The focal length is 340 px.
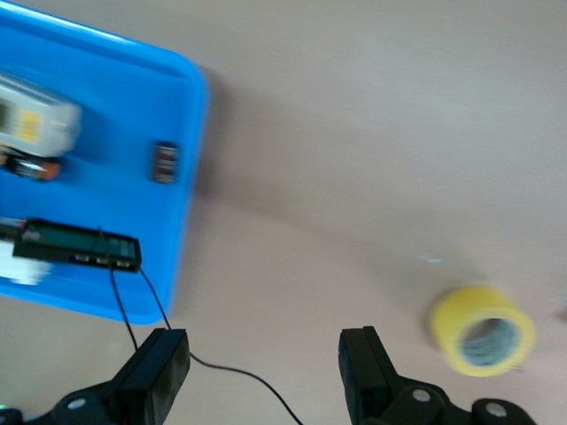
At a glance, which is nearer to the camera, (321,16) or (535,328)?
(321,16)

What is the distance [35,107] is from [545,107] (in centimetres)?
52.9

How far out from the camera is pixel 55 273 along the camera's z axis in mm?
443

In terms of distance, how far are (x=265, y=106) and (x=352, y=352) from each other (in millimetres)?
302

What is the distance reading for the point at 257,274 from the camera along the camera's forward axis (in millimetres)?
452

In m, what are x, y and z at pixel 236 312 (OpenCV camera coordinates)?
(-0.068, 0.132, 0.474)

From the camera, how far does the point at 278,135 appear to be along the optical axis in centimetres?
38.6

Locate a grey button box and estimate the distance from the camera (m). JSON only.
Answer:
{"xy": [35, 119], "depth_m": 0.330}

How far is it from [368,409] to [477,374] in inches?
16.96

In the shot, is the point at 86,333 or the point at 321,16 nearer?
the point at 321,16

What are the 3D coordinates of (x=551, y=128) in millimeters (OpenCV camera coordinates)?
(299, -99, 384)

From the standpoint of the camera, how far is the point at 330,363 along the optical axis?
1.664 ft

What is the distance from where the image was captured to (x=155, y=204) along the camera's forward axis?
16.27 inches

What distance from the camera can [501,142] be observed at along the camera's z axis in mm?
389

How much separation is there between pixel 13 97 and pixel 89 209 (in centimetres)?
14.1

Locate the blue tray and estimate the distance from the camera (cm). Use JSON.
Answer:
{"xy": [190, 133], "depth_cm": 35.9}

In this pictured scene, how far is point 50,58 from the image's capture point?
0.36 metres

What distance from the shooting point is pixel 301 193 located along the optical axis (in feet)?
1.35

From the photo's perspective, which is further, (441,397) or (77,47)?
(77,47)
